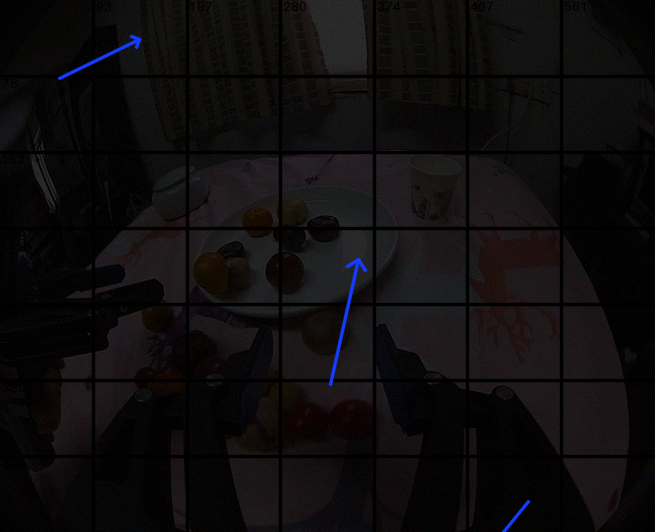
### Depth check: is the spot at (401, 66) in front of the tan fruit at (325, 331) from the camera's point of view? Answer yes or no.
no

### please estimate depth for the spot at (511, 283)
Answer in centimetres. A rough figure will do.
22 centimetres

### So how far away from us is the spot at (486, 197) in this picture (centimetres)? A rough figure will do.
35 centimetres

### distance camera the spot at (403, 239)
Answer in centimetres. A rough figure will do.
31 centimetres

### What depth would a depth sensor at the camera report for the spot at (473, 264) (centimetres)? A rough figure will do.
25 centimetres

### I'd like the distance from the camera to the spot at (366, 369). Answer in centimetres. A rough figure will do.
20 centimetres

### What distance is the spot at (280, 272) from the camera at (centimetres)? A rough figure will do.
25 centimetres

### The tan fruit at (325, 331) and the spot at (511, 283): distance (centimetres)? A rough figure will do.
20 centimetres

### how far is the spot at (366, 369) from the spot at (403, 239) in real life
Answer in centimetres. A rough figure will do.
18 centimetres

